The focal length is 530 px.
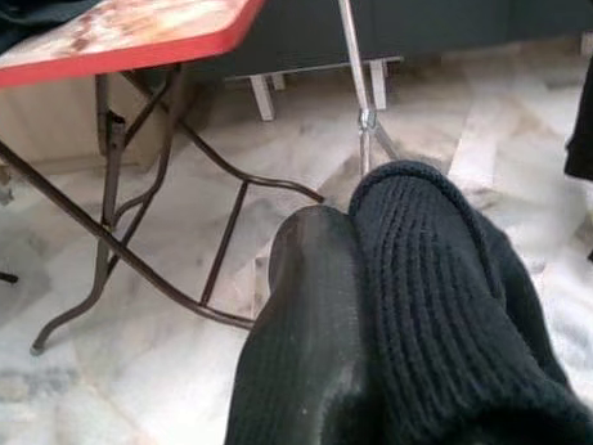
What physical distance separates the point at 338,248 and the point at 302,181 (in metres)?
1.374

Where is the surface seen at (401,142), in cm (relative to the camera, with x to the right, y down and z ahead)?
(31.1, -23.8, 151.2)

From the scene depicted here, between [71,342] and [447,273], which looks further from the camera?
[71,342]

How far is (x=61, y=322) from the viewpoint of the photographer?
3.453 feet

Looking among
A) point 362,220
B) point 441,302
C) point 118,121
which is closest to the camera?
point 441,302

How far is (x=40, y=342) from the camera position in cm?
111.1

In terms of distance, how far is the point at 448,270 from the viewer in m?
0.068

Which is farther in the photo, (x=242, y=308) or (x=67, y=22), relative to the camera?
(x=242, y=308)

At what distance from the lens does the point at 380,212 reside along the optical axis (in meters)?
0.083

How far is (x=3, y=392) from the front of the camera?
3.547ft

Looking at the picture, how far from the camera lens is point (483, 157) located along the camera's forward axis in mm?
1385

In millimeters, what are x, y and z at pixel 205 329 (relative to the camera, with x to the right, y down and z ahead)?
(-187, 220, 1092)

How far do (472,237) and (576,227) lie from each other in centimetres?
118.6

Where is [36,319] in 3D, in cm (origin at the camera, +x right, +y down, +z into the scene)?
(-59.5, 22.2, 123.0)

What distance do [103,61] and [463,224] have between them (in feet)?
1.407

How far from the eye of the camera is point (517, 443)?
0.064 meters

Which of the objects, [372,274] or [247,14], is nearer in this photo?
[372,274]

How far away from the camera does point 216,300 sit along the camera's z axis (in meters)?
1.157

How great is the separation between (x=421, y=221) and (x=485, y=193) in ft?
4.181

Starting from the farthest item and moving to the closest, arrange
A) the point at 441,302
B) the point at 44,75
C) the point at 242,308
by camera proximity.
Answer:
1. the point at 242,308
2. the point at 44,75
3. the point at 441,302

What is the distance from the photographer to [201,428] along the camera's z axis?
925mm

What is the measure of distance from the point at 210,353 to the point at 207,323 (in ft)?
0.257

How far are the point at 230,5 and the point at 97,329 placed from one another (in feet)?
2.926
